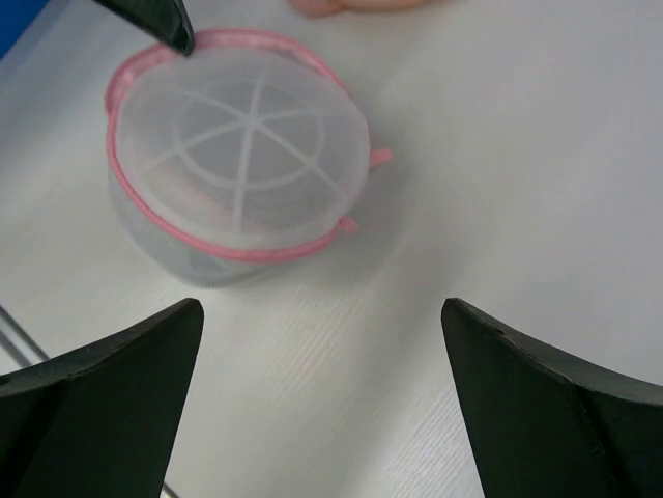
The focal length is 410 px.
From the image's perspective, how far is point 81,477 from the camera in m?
0.08

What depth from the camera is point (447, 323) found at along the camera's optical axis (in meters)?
0.15

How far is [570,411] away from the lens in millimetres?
72

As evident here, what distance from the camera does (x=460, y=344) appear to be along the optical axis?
0.430 ft

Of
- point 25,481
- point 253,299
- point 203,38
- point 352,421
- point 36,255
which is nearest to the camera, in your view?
point 25,481

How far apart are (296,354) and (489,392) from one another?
0.26 meters

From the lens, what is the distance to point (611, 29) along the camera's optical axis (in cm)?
36.1

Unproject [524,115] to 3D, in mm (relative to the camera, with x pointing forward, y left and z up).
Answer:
(357, -171, 121)

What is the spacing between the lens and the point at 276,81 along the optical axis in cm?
26.5

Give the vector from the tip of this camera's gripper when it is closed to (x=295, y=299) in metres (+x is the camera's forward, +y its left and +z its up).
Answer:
(0.208, 0.028, -0.021)

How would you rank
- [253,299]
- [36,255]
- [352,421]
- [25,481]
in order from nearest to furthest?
[25,481] → [352,421] → [253,299] → [36,255]

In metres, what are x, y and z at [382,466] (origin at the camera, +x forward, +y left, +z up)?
(0.321, -0.041, -0.170)

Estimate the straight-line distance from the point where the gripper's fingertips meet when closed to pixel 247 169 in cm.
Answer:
13.0

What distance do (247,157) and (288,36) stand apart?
0.744ft

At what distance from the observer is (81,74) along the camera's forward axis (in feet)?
1.45

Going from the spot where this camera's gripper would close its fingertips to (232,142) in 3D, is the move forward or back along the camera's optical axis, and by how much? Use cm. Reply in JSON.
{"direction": "forward", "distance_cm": 10.2}

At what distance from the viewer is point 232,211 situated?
24.1cm

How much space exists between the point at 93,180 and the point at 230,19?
22.0cm

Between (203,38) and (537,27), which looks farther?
(537,27)

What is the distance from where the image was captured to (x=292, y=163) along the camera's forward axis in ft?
0.82

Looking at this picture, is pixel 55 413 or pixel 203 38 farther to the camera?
pixel 203 38

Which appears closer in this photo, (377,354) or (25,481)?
(25,481)

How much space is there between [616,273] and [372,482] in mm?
257

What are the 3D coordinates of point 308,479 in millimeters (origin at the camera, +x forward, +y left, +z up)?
(328, 19, -185)

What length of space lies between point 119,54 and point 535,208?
0.45 metres

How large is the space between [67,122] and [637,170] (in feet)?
1.81

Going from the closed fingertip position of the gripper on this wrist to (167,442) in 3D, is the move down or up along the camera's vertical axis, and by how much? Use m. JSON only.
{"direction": "down", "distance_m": 0.035}
